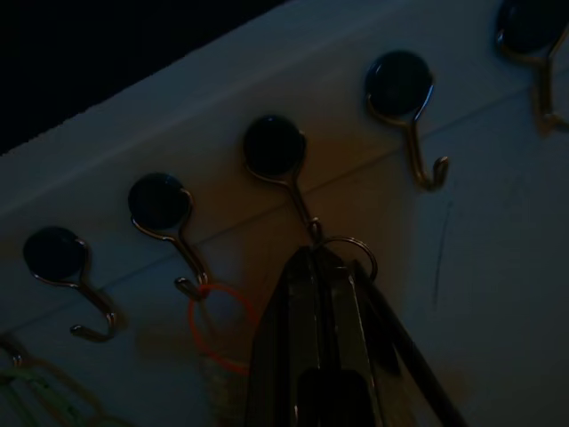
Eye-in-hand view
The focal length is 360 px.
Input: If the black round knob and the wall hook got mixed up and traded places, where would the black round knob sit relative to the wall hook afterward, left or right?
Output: right
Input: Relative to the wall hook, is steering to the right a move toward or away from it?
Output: toward
